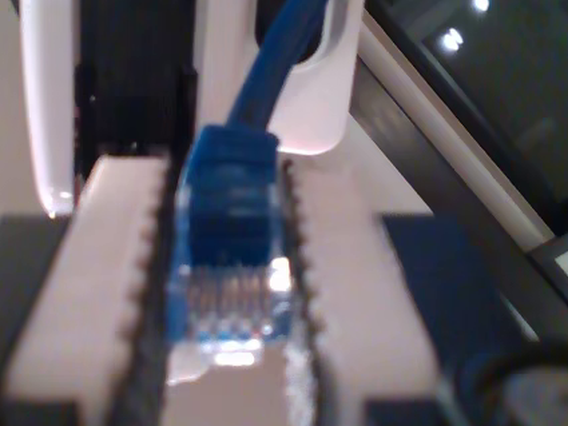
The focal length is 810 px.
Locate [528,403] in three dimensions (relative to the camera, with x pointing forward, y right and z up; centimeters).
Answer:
(7.3, 2.1, -1.6)

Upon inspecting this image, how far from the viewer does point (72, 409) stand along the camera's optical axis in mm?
72

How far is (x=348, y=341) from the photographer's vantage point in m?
0.081

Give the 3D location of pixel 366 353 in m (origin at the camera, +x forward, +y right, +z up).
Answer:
(0.080, 0.008, -0.014)

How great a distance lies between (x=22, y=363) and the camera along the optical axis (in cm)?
7.6

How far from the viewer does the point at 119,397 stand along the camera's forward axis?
74mm

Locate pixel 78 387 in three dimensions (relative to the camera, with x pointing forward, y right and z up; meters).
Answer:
(0.075, -0.019, -0.016)

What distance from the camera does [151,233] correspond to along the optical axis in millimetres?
101

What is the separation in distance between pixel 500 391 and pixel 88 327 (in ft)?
0.130

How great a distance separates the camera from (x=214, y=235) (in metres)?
0.110

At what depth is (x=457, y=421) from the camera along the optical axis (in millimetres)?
70

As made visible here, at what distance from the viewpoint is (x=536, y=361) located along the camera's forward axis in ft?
0.256

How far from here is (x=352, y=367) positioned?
79 mm
